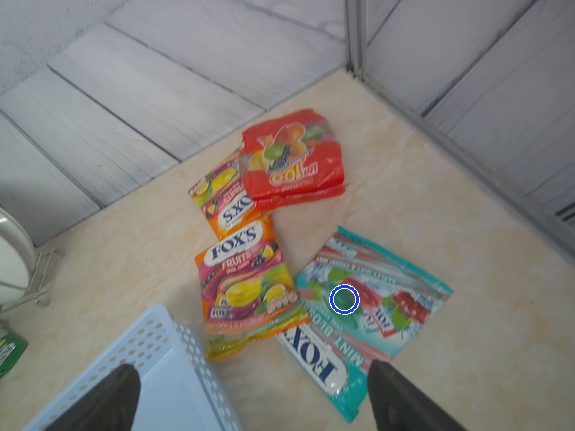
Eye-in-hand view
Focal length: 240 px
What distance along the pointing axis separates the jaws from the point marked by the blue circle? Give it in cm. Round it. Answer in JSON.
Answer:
{"value_cm": 15}
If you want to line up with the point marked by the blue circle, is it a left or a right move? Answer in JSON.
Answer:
{"value": "right"}
